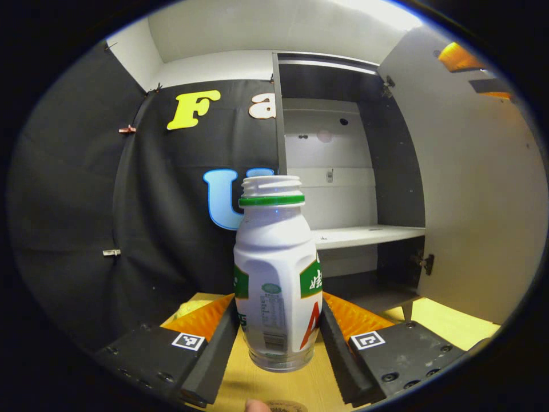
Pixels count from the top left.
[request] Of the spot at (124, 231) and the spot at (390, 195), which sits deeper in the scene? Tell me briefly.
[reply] Looks like the spot at (124, 231).
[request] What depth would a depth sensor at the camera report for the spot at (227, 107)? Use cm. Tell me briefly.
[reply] Its depth is about 81.3 centimetres.
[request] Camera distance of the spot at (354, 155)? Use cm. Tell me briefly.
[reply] It's about 62.6 centimetres away.
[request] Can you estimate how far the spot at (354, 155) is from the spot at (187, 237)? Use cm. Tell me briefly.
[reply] Around 78.6 centimetres, point to point.
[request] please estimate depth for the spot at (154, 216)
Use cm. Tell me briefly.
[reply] Roughly 71.1 centimetres.
